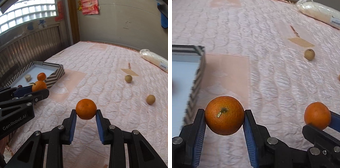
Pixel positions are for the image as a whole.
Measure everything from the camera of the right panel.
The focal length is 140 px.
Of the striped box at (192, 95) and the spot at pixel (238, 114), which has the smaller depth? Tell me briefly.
The spot at pixel (238, 114) is nearer.
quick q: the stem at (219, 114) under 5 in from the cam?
Yes
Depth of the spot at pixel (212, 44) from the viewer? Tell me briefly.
Roughly 10.7 in.
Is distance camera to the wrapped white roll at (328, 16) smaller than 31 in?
Yes
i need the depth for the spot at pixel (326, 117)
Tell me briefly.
Depth: 5.5 in.
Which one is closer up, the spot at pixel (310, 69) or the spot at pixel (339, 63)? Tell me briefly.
The spot at pixel (310, 69) sits closer.
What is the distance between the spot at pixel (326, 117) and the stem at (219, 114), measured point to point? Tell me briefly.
I get 4.4 in.
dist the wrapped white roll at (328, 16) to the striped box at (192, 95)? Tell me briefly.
Just about 20.9 in.
